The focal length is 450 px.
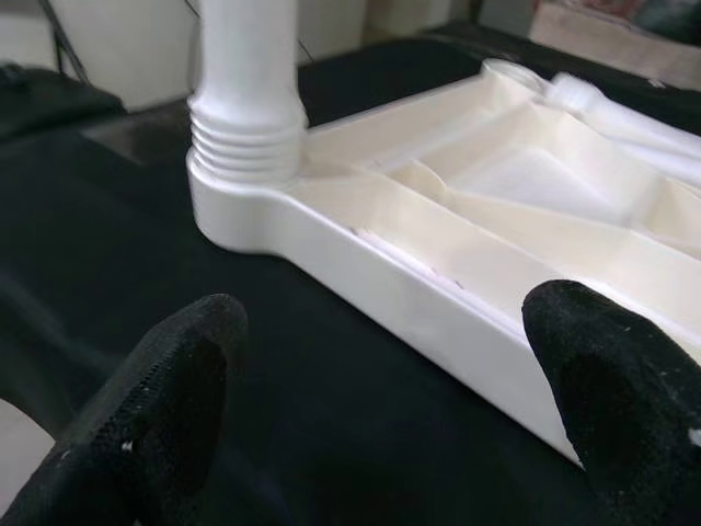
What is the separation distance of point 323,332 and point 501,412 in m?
0.07

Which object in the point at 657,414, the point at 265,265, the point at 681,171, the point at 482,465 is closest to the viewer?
the point at 657,414

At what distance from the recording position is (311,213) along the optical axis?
0.599 ft

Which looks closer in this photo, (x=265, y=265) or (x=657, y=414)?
(x=657, y=414)

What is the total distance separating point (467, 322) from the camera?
15.5 cm

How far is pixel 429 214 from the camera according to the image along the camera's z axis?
19.6 cm

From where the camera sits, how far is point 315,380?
0.532ft

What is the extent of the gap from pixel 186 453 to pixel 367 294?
0.390 feet

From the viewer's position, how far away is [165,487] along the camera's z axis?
65 millimetres

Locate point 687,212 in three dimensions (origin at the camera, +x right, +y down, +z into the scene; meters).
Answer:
(0.198, -0.028, 0.257)

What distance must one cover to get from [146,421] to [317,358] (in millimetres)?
109

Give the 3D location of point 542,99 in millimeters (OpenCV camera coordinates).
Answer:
(149, -123, 338)

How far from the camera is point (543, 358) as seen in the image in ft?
0.29

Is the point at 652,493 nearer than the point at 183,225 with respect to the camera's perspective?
Yes

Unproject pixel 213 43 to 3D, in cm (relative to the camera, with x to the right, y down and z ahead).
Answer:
(-5.1, -8.1, 16.5)

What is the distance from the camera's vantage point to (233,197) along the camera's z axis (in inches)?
7.48

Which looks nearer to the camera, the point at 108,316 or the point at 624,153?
the point at 108,316

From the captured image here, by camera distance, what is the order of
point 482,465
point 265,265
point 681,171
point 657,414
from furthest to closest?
point 681,171 > point 265,265 > point 482,465 > point 657,414

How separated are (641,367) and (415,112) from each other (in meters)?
0.25

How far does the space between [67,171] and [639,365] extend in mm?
266

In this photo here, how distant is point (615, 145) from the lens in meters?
0.30

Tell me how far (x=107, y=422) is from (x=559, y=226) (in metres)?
0.20

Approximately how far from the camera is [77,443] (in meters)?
0.06
